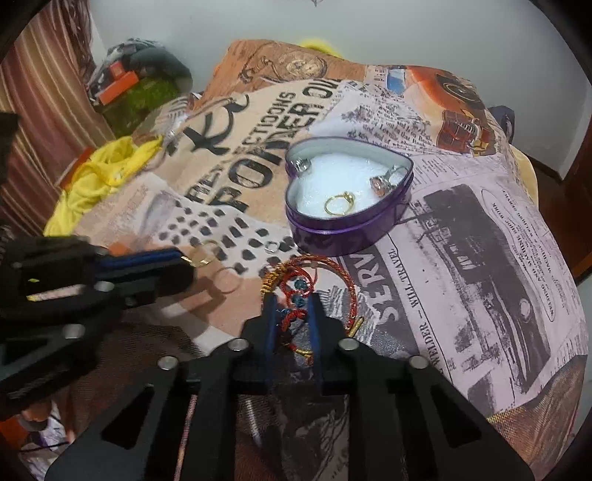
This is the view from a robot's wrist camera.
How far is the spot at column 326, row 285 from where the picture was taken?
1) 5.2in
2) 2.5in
1
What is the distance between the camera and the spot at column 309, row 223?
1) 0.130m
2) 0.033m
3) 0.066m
1
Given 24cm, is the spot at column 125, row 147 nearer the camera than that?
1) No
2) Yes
1
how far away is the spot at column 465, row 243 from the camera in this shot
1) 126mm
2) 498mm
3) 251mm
1
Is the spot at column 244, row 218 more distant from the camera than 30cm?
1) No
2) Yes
1
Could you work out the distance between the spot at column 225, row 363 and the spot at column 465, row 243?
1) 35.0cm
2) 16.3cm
2
